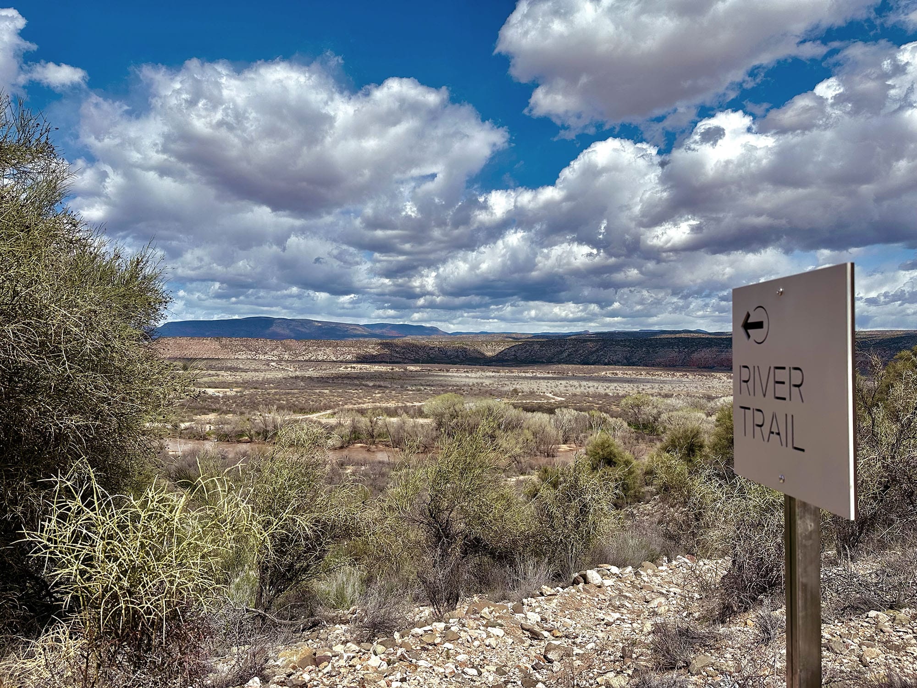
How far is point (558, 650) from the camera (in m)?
5.297
